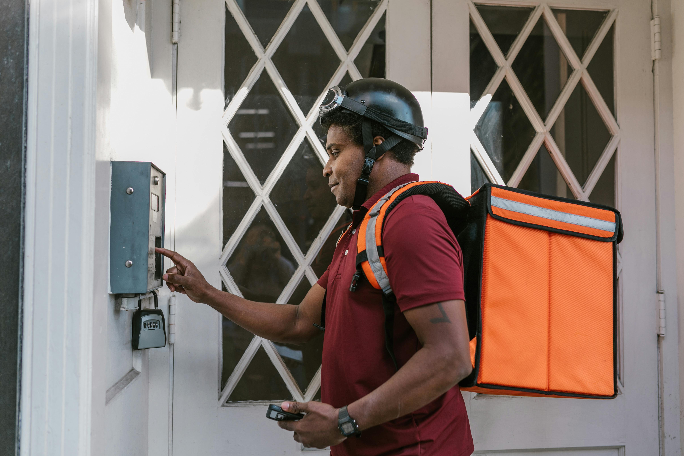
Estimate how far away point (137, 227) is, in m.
1.365
